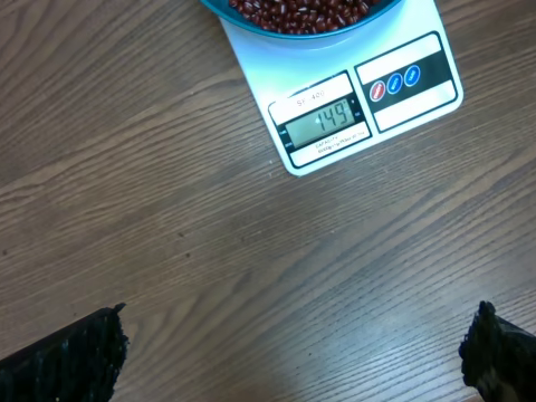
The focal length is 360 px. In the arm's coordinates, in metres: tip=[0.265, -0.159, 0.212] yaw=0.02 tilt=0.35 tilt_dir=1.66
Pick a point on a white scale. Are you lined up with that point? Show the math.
White scale: at (351, 87)
Where the gripper would land: (306, 214)
Error right in the image ≈ 0.033 m
Error up in the image ≈ 0.103 m
Image right, in the arm's axes = (cos(yaw), sin(yaw)) = (cos(0.02), sin(0.02)) = (1.000, 0.020)
Image up, in the arm's axes = (-sin(yaw), cos(yaw)) = (-0.020, 1.000)
Move = error right × image right + error up × image up = 0.033 × (1.000, 0.020) + 0.103 × (-0.020, 1.000) = (0.031, 0.104) m
Target = tip + move = (0.265, -0.159) + (0.031, 0.104) = (0.296, -0.055) m
Distance to move = √(0.031² + 0.104²) = 0.109 m
Lined up (within 0.02 m)? 0.109 ≥ 0.02, so no
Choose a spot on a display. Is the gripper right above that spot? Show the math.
Display: at (331, 117)
Where the gripper would land: (306, 214)
Error right in the image ≈ 0.019 m
Error up in the image ≈ 0.081 m
Image right, in the arm's axes = (cos(yaw), sin(yaw)) = (cos(0.02), sin(0.02)) = (1.000, 0.020)
Image up, in the arm's axes = (-sin(yaw), cos(yaw)) = (-0.020, 1.000)
Move = error right × image right + error up × image up = 0.019 × (1.000, 0.020) + 0.081 × (-0.020, 1.000) = (0.017, 0.081) m
Target = tip + move = (0.265, -0.159) + (0.017, 0.081) = (0.282, -0.078) m
Distance to move = √(0.017² + 0.081²) = 0.083 m
Lined up (within 0.02 m)? 0.083 ≥ 0.02, so no
